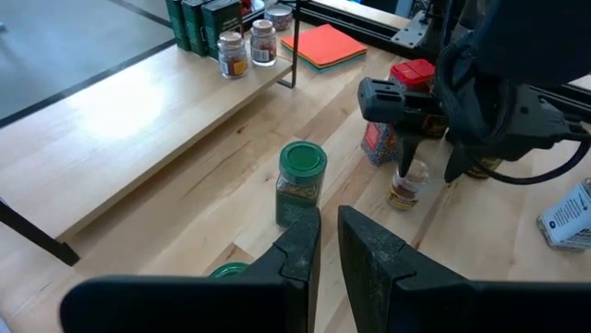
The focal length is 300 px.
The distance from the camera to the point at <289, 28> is 26.7 inches.
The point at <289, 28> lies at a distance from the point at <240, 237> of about 20.6 inches.
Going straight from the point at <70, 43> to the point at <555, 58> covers 115.4 inches.
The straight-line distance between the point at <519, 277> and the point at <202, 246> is 13.7 inches.
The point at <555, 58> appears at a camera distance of 6.1 inches.
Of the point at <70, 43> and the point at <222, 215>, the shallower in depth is the point at <222, 215>.
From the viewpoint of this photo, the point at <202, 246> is 13.0 inches away.
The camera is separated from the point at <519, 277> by 12.6 inches.
